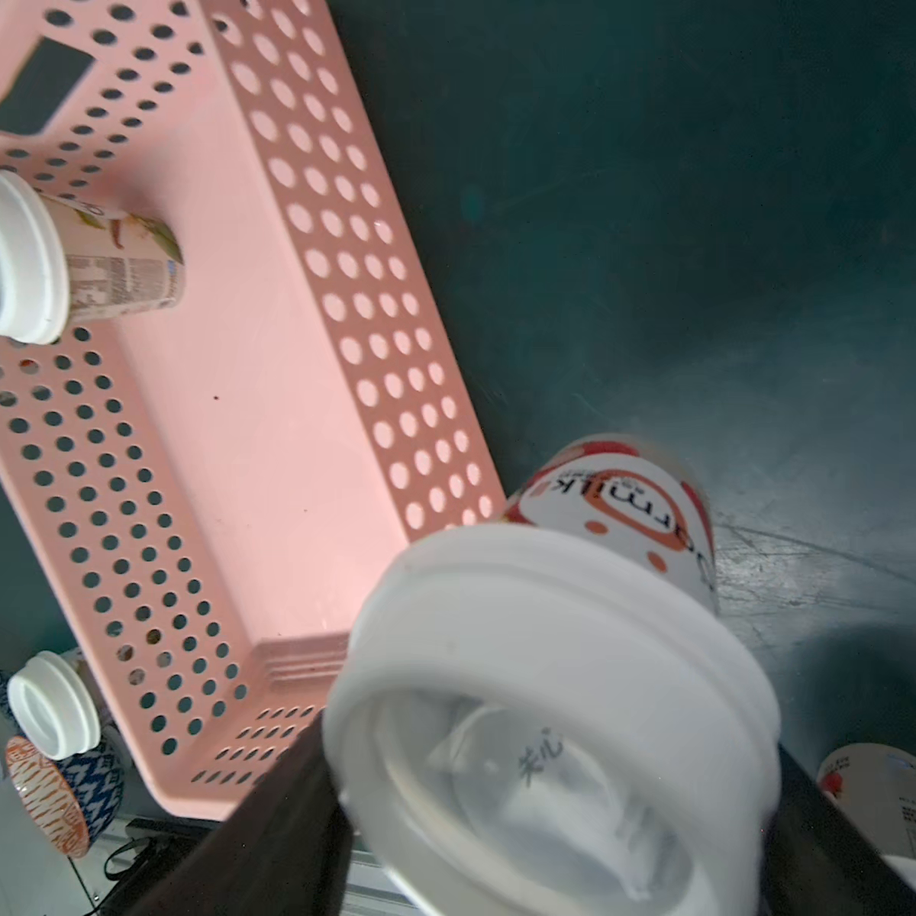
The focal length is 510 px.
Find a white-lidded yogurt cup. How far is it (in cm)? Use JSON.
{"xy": [47, 262], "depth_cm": 23.2}
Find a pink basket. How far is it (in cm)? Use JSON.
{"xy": [236, 443], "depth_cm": 31.5}
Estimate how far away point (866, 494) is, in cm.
18.4
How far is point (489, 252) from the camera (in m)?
0.22
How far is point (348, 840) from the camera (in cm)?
8.4
